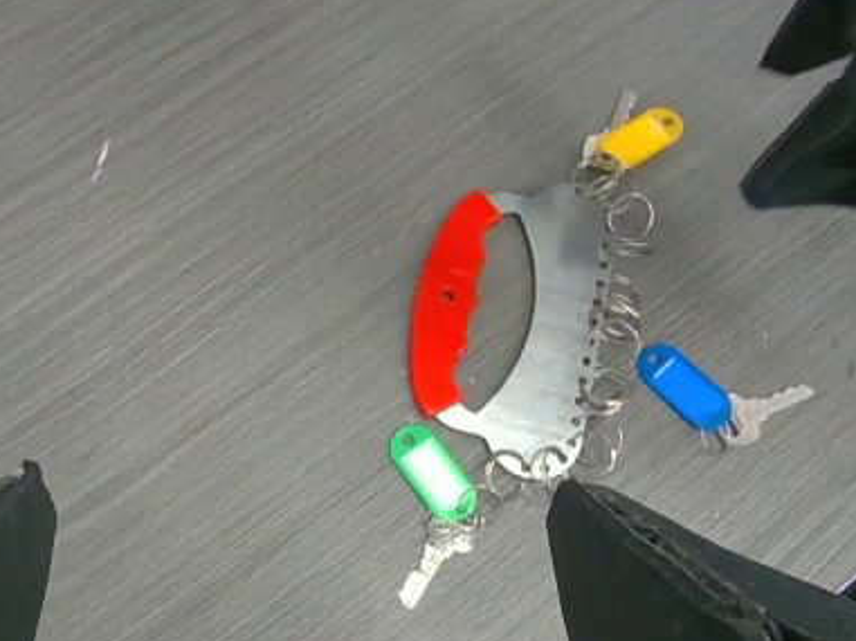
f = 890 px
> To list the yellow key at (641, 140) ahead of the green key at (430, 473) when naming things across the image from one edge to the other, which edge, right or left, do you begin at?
Right
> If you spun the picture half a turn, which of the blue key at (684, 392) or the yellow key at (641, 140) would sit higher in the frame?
The blue key
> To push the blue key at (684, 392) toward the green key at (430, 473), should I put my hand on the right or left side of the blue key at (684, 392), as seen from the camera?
Right
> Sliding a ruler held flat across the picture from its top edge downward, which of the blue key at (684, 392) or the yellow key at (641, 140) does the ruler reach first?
The yellow key
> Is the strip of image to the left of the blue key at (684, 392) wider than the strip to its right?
Yes
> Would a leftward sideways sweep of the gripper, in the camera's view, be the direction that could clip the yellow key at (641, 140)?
No
